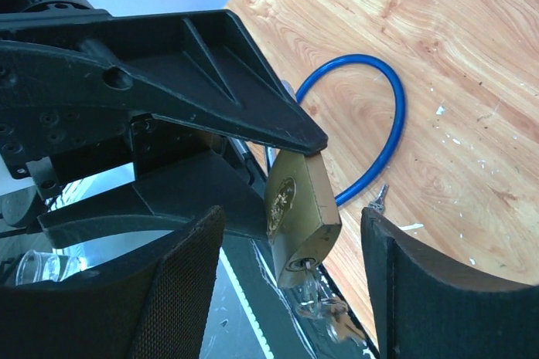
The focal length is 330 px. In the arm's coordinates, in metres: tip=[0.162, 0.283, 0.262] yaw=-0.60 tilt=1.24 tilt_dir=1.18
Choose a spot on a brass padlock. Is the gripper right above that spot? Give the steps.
Brass padlock: pixel (303, 218)
Spot straight below the gripper: (292, 215)
Error right in the image ≈ 0.012 m
Error up in the image ≈ -0.004 m
Image right, in the arm's axes = (cos(yaw), sin(yaw)) = (cos(-0.60), sin(-0.60)) = (0.825, -0.565)
Image up, in the arm's axes = (-sin(yaw), cos(yaw)) = (0.565, 0.825)
Move = error right × image right + error up × image up = 0.012 × (0.825, -0.565) + (-0.004) × (0.565, 0.825) = (0.008, -0.010) m
Target = tip + move = (0.162, 0.283) + (0.008, -0.010) = (0.170, 0.273) m
Distance to move = √(0.008² + (-0.010)²) = 0.013 m
Lined up (within 0.02 m)? 0.013 < 0.02, so yes
